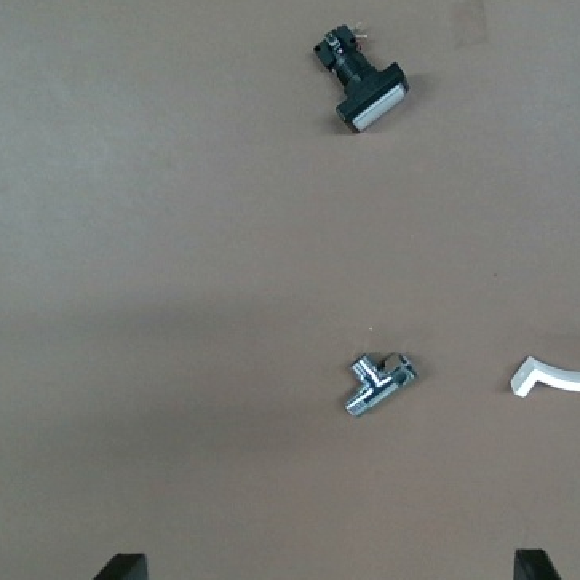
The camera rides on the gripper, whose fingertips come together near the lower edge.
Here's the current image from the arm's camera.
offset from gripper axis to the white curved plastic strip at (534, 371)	Right by 12.5 cm and up by 0.9 cm.
